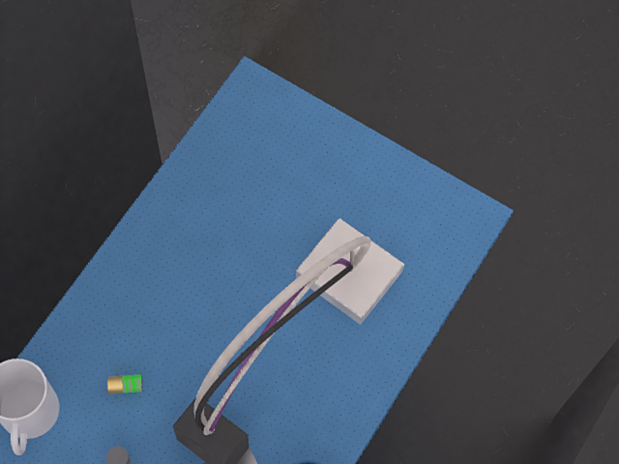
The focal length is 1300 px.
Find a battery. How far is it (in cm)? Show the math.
Position in the image: (125, 384)
Edges: (107, 385), (142, 382)
Size in pixels = sqrt((142 - 107)**2 + (385 - 382)**2) = 35 px
Real size ~ 5.1 cm
Depth = focal length * real size / size in pixels = 1300 * 5.1 / 35 = 189.4 cm
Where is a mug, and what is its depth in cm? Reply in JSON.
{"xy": [23, 400], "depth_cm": 193.9}
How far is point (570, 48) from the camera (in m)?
3.12
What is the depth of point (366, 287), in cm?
198.5
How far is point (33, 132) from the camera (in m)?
2.21
